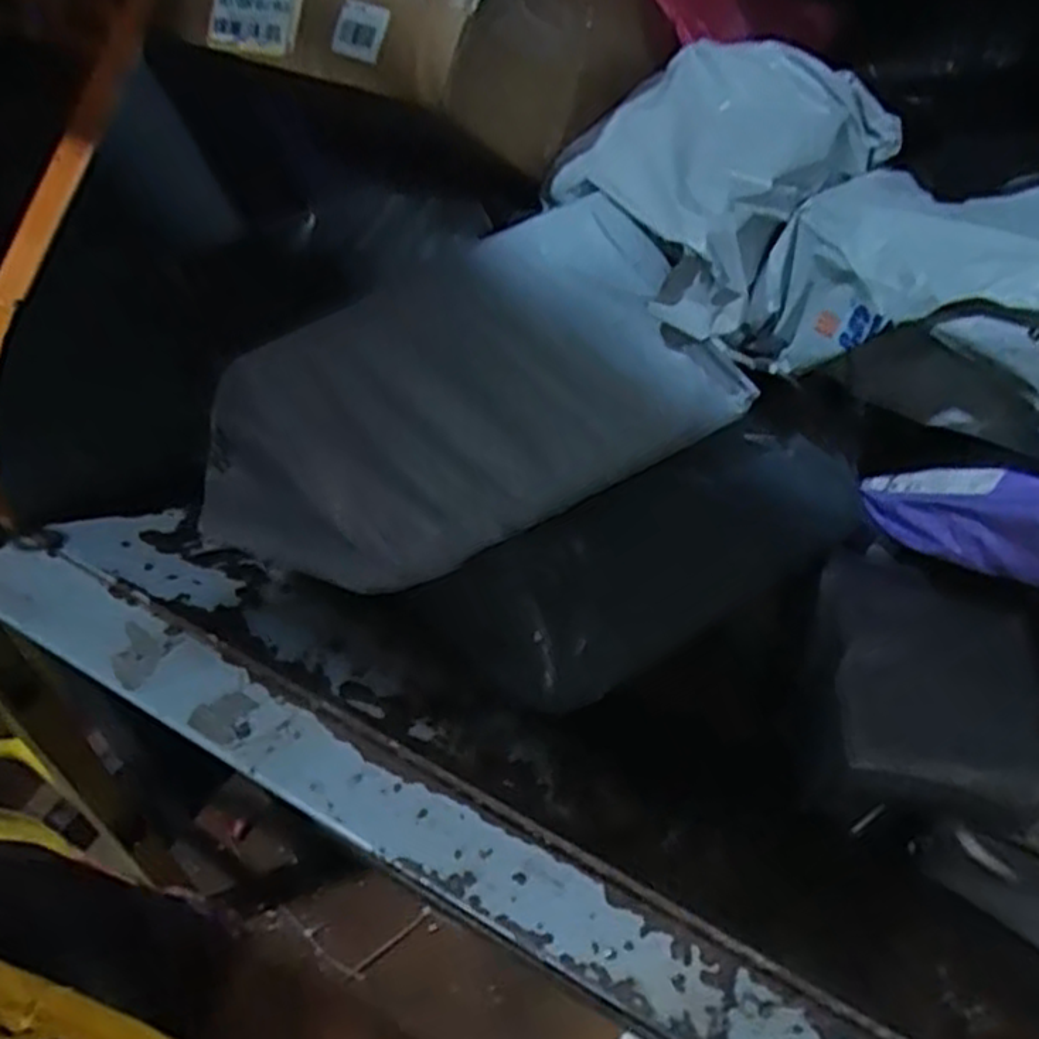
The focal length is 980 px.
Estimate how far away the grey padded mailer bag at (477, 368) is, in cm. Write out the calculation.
Endpoints: (200, 511), (670, 266)
Real size: about 31.2 cm
Apparent size = sqrt((670 - 200)^2 + (511 - 266)^2) = 530 px
Depth = focal length * real size / apparent size = 980 * 31.2 / 530 = 57.7 cm
